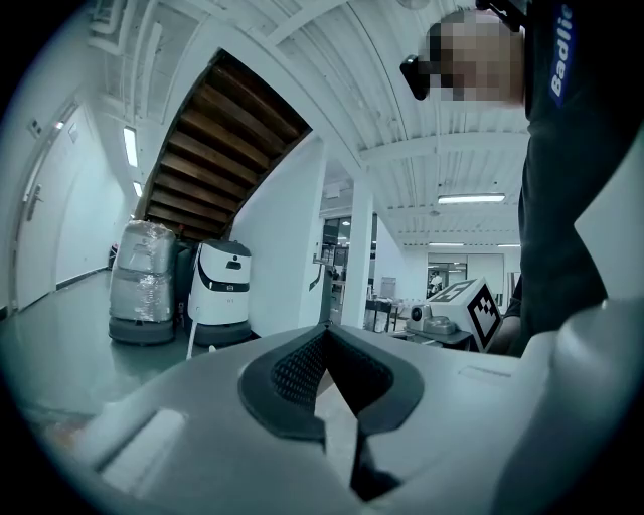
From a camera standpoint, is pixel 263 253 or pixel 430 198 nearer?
pixel 263 253

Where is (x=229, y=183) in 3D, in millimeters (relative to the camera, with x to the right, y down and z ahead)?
(-1237, -899, 1699)

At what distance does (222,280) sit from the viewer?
1.30m

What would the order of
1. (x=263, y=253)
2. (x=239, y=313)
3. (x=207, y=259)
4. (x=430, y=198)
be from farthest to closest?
(x=430, y=198) > (x=263, y=253) > (x=239, y=313) > (x=207, y=259)

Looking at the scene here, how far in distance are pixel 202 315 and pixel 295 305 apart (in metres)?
0.90

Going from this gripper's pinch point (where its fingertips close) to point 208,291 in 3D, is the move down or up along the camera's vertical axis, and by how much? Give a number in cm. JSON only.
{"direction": "down", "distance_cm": 30.9}

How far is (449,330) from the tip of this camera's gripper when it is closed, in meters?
0.12

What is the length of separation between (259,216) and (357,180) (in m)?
1.53

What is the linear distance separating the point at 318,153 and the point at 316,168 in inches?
8.87

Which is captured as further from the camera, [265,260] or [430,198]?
[430,198]

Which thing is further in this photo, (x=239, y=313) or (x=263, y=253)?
(x=263, y=253)

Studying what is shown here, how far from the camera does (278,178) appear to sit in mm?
1834

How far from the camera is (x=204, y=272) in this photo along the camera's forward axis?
3.993 feet

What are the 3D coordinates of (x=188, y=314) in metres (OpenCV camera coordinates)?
(-1.366, 0.626, 1.162)

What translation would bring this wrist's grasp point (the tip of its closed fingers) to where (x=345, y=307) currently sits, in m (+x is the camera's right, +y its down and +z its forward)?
(0.267, 0.669, 1.803)

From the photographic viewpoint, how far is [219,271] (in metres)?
1.28

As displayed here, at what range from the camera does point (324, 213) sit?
8.00 m

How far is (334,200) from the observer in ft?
23.35

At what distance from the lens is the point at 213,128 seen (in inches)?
41.99

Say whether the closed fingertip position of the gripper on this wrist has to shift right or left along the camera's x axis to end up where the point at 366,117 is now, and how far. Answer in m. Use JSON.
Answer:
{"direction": "right", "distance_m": 0.462}

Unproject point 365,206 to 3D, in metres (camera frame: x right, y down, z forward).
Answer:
(0.574, -0.638, 2.036)

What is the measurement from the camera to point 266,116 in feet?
3.94

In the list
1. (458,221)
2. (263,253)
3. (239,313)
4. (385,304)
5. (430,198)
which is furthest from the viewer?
(458,221)

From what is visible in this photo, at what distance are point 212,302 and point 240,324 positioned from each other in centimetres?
40.9

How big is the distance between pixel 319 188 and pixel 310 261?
72.9cm

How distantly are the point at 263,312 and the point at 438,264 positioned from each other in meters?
6.34

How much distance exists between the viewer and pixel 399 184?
246.2 centimetres
